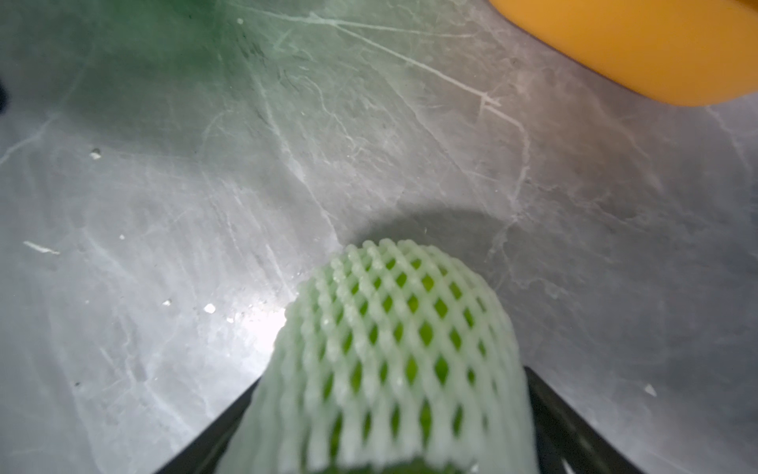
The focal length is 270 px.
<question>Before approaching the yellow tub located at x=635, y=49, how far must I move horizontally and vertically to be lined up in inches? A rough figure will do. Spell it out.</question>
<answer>Right by three inches, up by four inches.</answer>
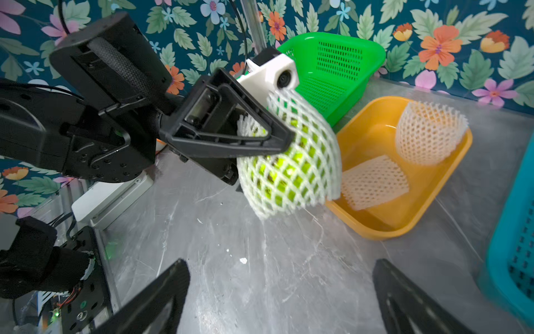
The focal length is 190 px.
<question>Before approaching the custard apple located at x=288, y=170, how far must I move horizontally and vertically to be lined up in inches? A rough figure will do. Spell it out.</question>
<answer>Right by zero inches, up by one inch.</answer>
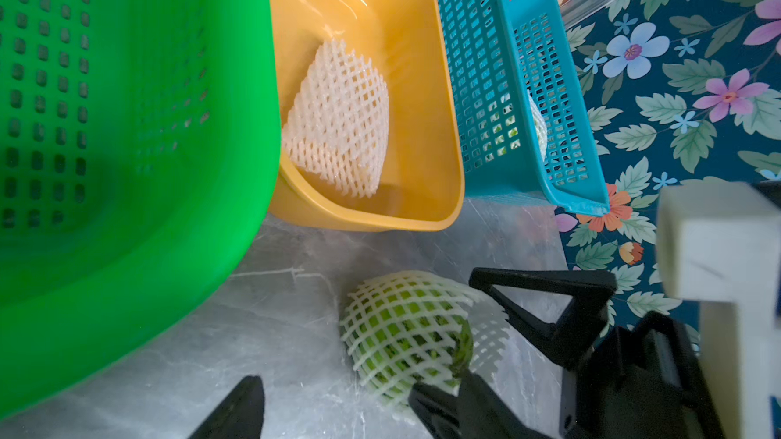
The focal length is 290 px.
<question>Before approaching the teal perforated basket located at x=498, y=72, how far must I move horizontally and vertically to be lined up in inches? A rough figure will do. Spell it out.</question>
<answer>Right by five inches, up by three inches.</answer>
